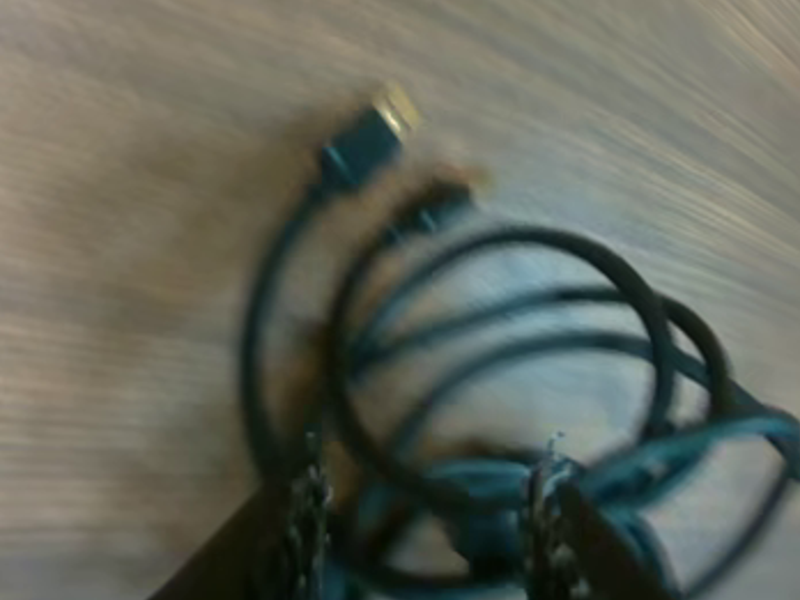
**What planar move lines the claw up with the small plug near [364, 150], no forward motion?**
left: 1.7 centimeters and up: 0.6 centimeters

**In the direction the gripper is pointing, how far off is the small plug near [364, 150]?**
around 11.1 centimeters

